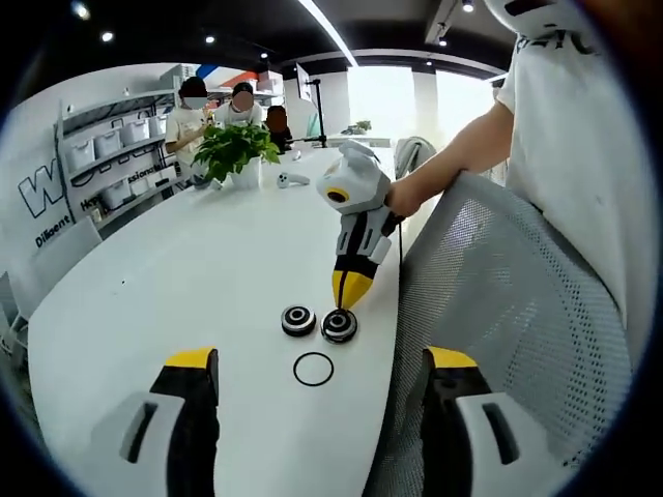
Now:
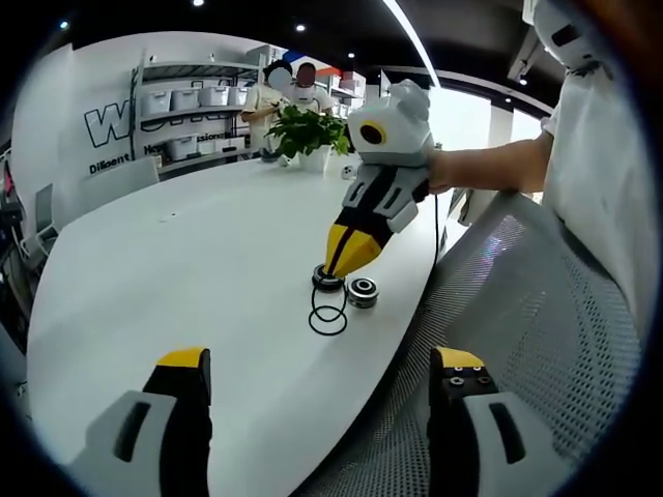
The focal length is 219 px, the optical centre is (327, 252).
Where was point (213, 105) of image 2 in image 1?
[137, 141]
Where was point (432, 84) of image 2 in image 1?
[349, 65]
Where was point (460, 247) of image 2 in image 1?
[423, 243]
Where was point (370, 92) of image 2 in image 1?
[289, 87]
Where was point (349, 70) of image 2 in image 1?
[264, 71]
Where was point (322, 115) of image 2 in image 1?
[245, 126]
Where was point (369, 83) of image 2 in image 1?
[286, 78]
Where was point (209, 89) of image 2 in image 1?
[129, 126]
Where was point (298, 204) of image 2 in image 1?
[242, 232]
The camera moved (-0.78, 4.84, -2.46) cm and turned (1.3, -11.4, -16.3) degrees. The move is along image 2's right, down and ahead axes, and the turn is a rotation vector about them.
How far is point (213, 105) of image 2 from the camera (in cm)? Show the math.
Same point in image 1: (137, 141)
Lens distortion: too large to triangulate
Depth by eye ≈ 163.8 cm
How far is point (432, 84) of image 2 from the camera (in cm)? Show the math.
Same point in image 1: (349, 65)
Lens distortion: too large to triangulate
Depth by eye ≈ 369.6 cm
